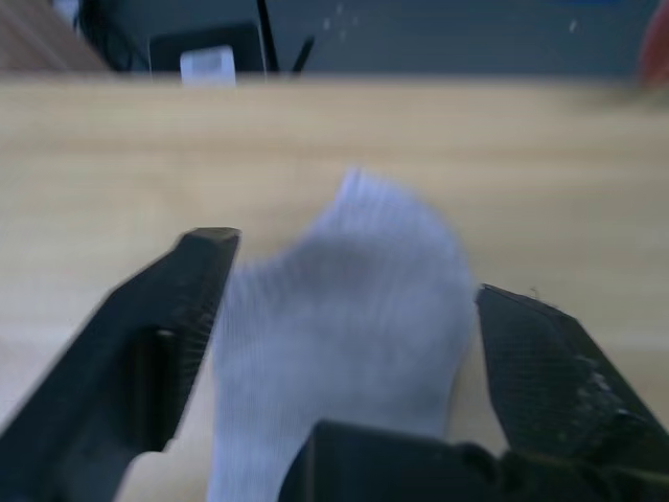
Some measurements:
How far apart, point to point, are the spot at 148,445 and the spot at 599,455, in m? Just the number.
0.074
The spot at 418,310 vs the spot at 60,456: is the first one nearer the camera? Yes or no?
no
Could you estimate how far the spot at 148,445 is from the camera, in m? Just the number.
0.071
Estimate depth: the spot at 598,413. In m, please. Just the number.
0.065
Estimate the distance from the camera to the spot at 599,455. In m, please. Just the number.
0.064
Calculate the distance from the spot at 418,310 to the spot at 598,413. In m, please. Just the number.
0.093
Please compare the spot at 174,392 and the spot at 341,342 and say which is nearer to the camera.
spot at 174,392
